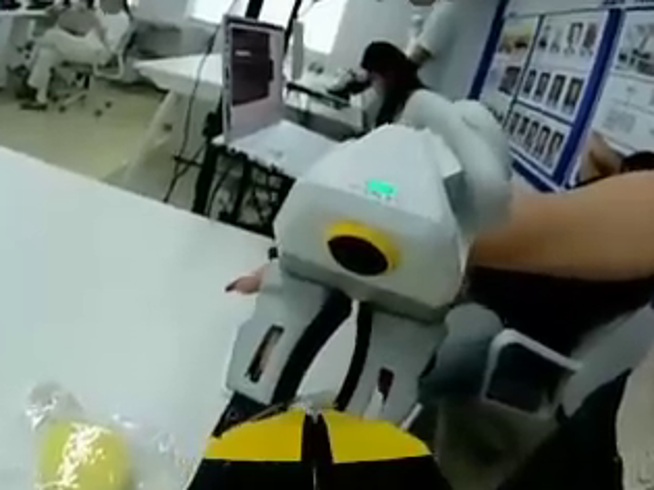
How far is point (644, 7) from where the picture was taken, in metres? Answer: Approximately 1.552m
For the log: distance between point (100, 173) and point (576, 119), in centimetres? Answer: Approximately 288.7cm
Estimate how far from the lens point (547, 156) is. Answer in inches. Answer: Approximately 98.0in
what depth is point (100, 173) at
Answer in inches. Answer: Approximately 96.6in
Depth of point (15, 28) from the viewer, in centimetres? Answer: Approximately 296.3cm
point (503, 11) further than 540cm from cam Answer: No
